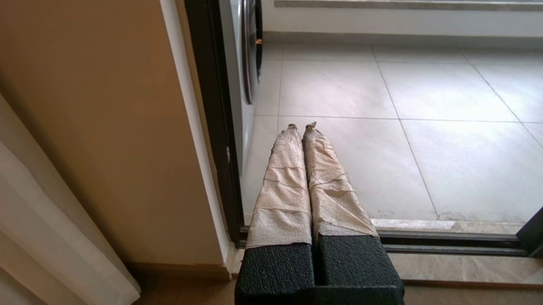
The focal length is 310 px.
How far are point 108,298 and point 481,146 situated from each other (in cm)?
153.1

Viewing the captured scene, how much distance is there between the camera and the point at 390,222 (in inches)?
43.17

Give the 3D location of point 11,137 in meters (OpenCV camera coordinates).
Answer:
(-0.414, -0.023, 0.496)

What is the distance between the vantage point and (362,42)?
6.717 feet

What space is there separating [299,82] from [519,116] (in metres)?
1.113

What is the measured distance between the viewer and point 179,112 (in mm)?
516

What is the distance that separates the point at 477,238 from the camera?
98.7 centimetres

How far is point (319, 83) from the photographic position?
5.695 feet

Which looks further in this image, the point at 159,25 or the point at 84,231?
the point at 84,231

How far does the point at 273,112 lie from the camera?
5.157 ft

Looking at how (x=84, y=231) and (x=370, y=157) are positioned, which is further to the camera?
(x=370, y=157)

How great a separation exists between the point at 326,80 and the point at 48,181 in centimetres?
145.6

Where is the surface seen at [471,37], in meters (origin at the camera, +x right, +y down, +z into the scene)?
(1.300, -0.749, 2.010)

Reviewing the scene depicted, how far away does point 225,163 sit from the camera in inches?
28.78

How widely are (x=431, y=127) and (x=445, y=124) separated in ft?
0.270

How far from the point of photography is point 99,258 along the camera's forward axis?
0.714 metres

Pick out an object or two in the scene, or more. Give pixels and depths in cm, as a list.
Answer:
- curtain [30,216]: 55.5 cm
- floor track [445,243]: 99.5 cm

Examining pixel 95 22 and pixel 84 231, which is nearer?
pixel 95 22
